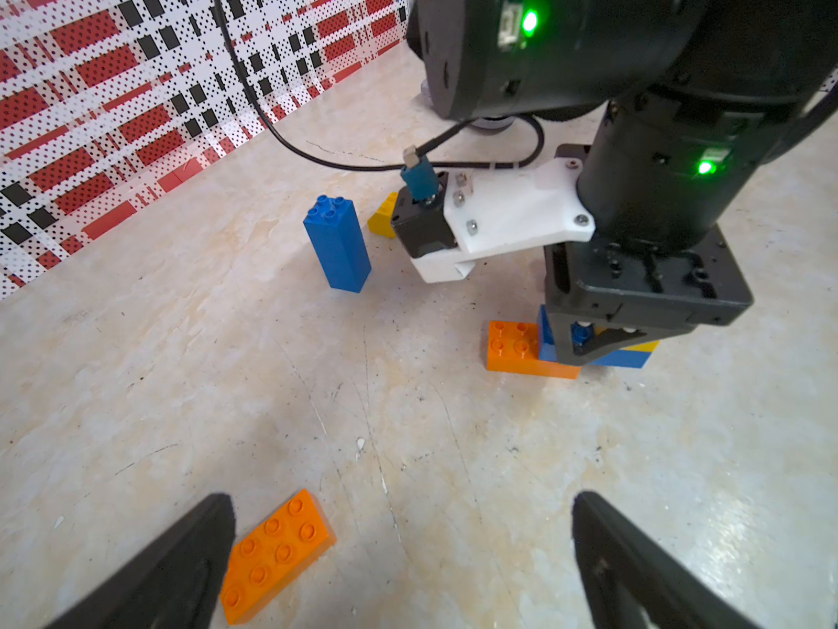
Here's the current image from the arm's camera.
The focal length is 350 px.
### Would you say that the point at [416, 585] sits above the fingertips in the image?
No

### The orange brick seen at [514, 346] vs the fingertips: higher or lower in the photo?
Higher

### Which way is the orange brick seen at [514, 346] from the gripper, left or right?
Right

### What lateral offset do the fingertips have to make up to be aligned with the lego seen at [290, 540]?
Left: 6.3 centimeters

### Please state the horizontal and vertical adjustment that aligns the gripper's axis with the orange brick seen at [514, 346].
Right: 8.3 centimeters and down: 4.9 centimeters

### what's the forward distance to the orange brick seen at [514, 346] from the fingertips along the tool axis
15.5 centimeters

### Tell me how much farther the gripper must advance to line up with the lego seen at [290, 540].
6.4 centimeters

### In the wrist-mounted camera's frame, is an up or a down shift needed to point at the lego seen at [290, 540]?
Down

